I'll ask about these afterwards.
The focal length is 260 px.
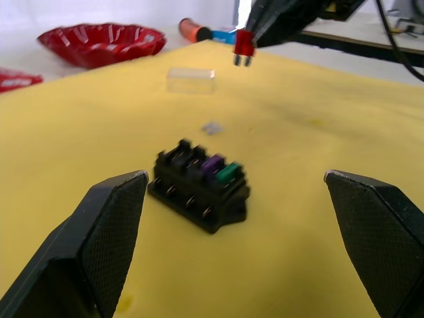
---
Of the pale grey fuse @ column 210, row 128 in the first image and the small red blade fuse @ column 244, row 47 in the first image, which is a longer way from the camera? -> the pale grey fuse
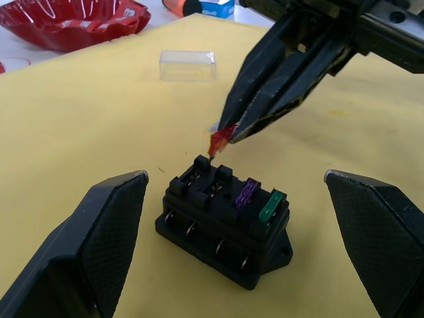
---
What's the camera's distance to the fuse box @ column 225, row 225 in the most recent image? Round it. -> 5 inches
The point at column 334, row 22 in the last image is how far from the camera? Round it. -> 5 inches
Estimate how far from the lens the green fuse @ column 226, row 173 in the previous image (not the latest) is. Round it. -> 7 inches
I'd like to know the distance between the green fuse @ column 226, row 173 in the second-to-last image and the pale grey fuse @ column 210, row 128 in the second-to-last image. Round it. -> 5 inches
